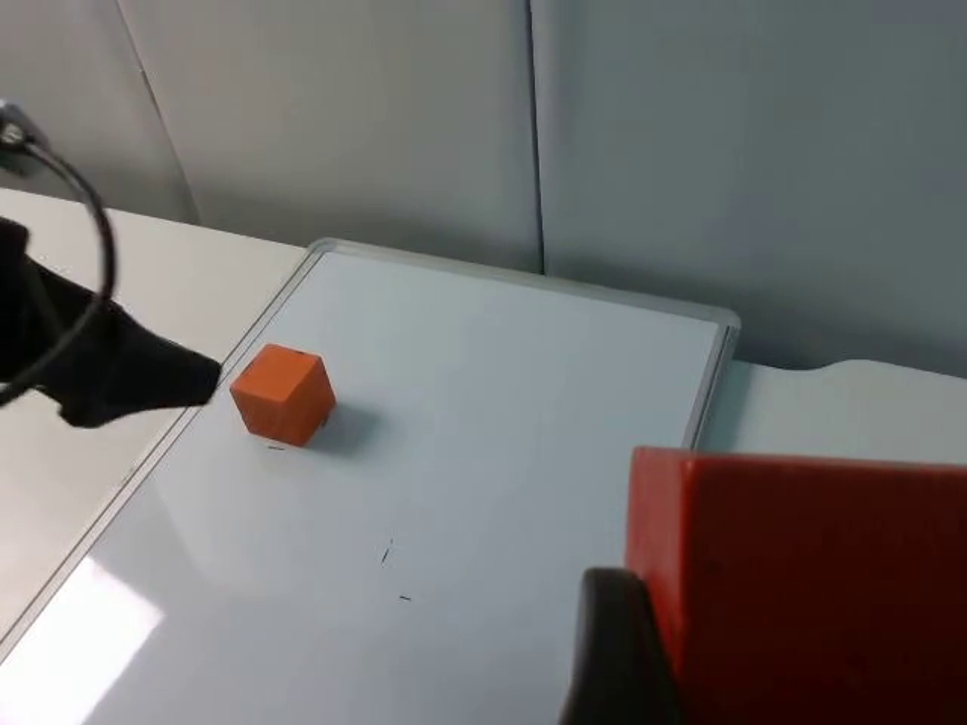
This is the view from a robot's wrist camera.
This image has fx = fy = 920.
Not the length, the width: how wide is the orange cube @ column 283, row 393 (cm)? 7.0 cm.
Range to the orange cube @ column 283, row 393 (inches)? 26.0 in.
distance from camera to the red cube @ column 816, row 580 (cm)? 9.7 cm.
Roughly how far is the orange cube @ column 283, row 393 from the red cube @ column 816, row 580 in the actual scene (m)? 0.591 m.
